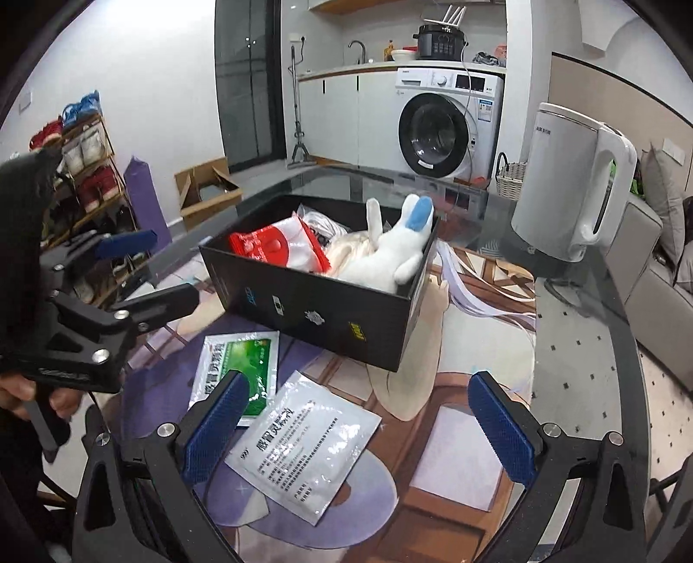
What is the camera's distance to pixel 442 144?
1.276 meters

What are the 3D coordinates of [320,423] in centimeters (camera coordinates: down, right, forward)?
(8.0, -2.5, 15.8)

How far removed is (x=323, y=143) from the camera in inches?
77.29

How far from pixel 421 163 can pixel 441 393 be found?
1.378m

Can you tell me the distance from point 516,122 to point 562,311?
871mm

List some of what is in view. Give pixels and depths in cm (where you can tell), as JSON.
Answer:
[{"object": "silver-white sachet", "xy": [302, 446], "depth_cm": 14.6}, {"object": "black box", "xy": [320, 303], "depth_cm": 17.3}, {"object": "shoe rack", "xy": [87, 182]}, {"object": "green-and-white sachet", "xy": [249, 354], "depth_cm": 19.8}, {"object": "red-and-white packet", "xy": [277, 247], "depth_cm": 19.9}, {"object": "white kettle", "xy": [571, 186], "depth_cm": 25.1}]

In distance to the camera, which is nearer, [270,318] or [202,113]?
[270,318]

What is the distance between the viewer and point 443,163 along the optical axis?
1.160 meters

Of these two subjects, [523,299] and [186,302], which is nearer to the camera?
[186,302]

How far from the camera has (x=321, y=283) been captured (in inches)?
6.29

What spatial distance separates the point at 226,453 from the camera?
5.53 inches

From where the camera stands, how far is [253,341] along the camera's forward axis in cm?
20.7

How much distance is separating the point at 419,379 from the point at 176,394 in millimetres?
196

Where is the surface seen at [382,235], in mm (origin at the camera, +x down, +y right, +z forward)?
(-47, 17, 190)

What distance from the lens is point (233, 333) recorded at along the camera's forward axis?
219 mm

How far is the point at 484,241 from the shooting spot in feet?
1.139

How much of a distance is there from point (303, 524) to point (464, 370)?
0.158 metres
